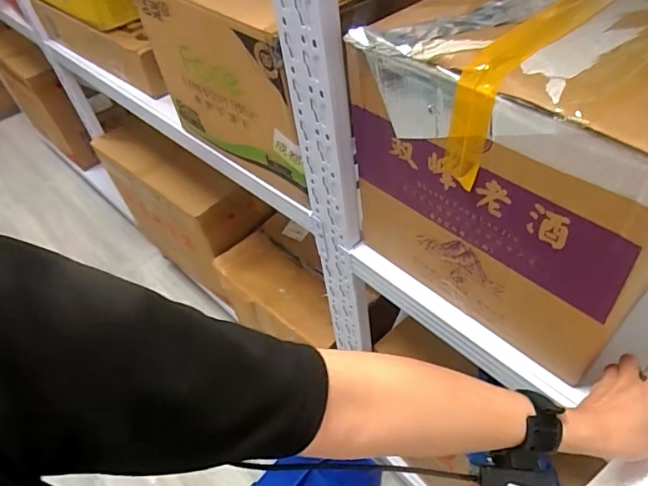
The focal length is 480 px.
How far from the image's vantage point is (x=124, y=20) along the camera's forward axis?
116.8cm

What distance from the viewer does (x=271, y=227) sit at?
4.796 feet

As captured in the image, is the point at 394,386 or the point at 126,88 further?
the point at 126,88

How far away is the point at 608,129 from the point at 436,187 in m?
0.215

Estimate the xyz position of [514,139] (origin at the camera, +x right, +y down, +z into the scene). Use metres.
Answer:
(0.168, -0.091, 0.402)

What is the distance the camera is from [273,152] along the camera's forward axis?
777 mm

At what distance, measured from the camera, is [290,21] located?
0.553 meters

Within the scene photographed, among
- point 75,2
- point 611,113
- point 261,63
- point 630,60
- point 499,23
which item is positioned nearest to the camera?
point 611,113

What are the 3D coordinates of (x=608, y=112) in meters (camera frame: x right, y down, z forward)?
(0.219, -0.100, 0.342)

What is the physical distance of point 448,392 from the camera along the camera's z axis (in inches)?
15.10

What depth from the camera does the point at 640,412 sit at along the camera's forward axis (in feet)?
1.390

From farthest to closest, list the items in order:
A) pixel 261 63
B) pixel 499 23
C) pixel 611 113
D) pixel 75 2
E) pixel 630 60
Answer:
pixel 75 2 → pixel 261 63 → pixel 499 23 → pixel 630 60 → pixel 611 113

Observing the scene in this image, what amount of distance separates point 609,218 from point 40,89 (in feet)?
7.624

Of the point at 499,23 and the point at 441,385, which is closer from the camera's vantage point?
the point at 441,385

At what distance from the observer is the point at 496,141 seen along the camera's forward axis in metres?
0.419

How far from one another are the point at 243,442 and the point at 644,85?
1.312 feet

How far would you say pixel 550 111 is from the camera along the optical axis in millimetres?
359

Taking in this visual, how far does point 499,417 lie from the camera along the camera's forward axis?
39.1 cm

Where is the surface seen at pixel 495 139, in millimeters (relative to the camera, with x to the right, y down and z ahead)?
(157, -94, 418)

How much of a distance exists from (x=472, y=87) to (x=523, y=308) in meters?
0.264

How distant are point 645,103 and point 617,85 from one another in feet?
0.085

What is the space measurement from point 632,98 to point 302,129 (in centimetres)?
42.6

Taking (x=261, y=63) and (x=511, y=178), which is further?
(x=261, y=63)
